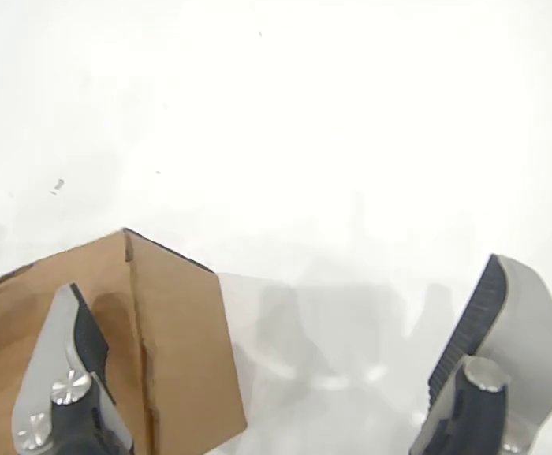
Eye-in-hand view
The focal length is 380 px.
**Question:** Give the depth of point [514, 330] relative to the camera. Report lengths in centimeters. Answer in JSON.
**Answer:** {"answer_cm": 7.5}

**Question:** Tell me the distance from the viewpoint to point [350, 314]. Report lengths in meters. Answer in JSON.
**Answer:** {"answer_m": 0.181}

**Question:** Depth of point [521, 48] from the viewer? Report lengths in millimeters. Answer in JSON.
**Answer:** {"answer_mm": 207}

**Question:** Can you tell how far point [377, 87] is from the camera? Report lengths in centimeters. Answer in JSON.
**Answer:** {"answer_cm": 22.0}

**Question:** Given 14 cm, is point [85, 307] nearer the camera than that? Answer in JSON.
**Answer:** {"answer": true}

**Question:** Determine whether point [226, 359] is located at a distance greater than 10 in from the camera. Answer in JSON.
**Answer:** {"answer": false}

